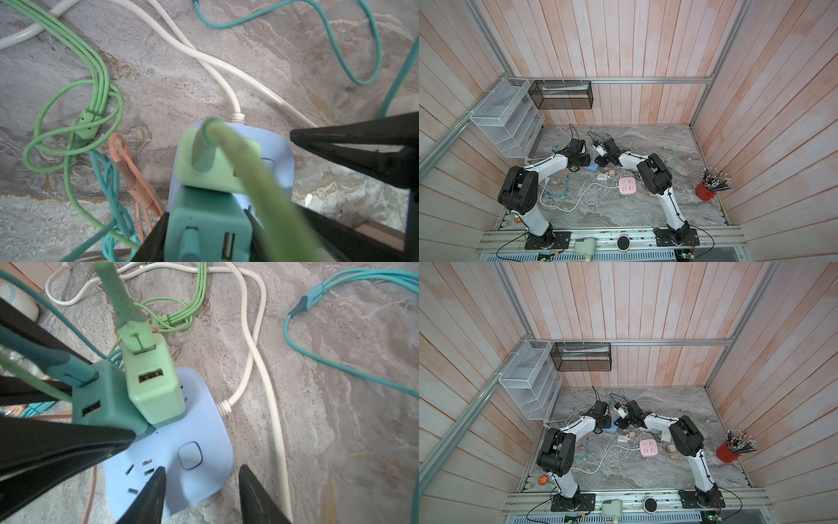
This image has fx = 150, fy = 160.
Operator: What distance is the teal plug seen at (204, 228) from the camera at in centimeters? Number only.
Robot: 6.7
